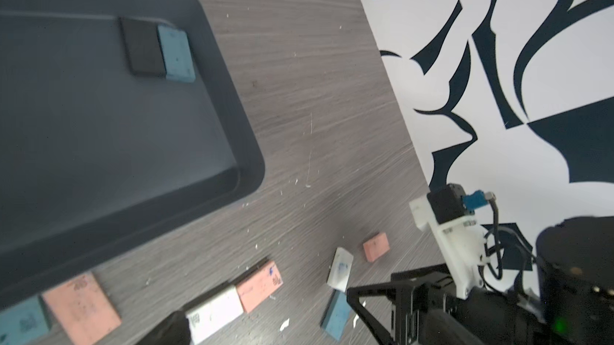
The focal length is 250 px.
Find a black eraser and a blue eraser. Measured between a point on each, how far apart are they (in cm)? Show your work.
Black eraser: at (143, 47), depth ≈ 21.1 cm
Blue eraser: at (177, 54), depth ≈ 22.9 cm
Gap in the image plane ≈ 2.0 cm
Depth gap = 22.9 − 21.1 = 1.8 cm
Straight-line distance = √(gap in the image plane² + depth gap²) = √(2.0² + 1.8²) = 2.7 cm
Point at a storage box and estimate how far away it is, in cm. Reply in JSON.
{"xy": [57, 127], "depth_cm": 17.6}
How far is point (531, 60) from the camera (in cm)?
38.9
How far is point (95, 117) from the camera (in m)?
0.19
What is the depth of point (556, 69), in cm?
37.3
